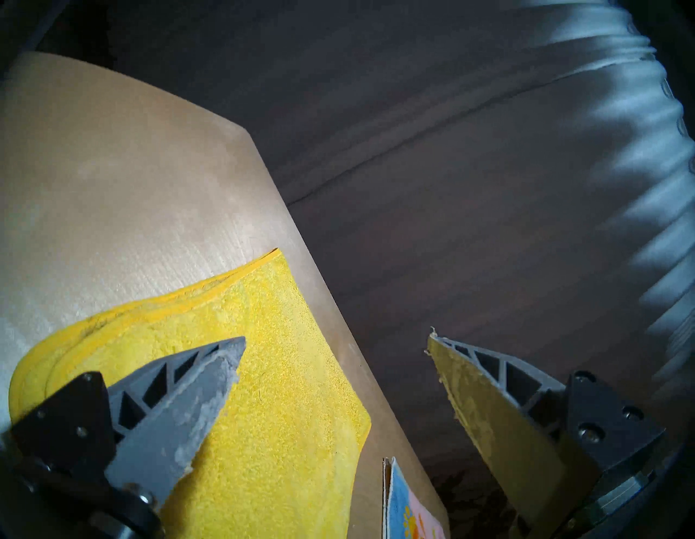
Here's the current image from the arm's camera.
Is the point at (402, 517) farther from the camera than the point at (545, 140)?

no

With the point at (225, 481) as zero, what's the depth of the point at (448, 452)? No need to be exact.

1062 mm

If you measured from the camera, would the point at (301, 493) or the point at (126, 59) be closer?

the point at (301, 493)

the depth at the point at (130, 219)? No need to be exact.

187 mm

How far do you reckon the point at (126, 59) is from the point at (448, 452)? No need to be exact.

2555 mm

